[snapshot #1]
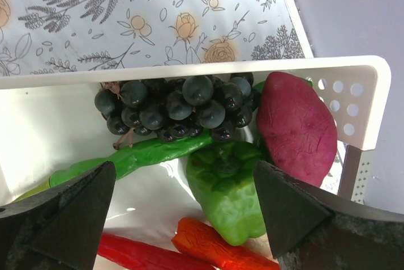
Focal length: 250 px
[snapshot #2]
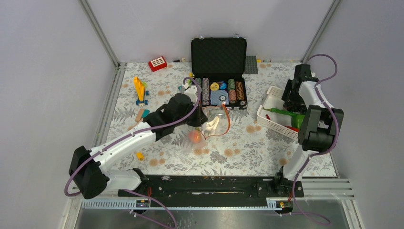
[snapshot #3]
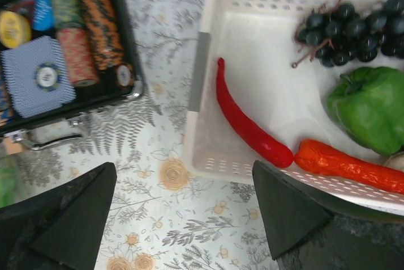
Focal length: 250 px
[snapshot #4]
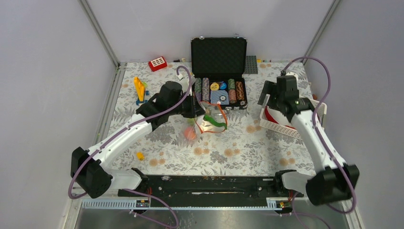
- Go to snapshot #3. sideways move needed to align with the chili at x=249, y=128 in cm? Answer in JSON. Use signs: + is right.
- {"right_cm": 7.8}
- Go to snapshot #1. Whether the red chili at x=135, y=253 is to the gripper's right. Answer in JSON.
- {"value": false}
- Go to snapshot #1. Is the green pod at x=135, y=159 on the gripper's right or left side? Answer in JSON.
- {"value": "left"}
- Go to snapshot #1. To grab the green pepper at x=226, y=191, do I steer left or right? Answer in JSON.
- {"value": "right"}
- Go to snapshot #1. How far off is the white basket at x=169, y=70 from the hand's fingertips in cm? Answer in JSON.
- {"value_cm": 5.7}
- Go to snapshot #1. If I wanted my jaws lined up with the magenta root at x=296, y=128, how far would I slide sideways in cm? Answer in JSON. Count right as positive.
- {"right_cm": 7.8}
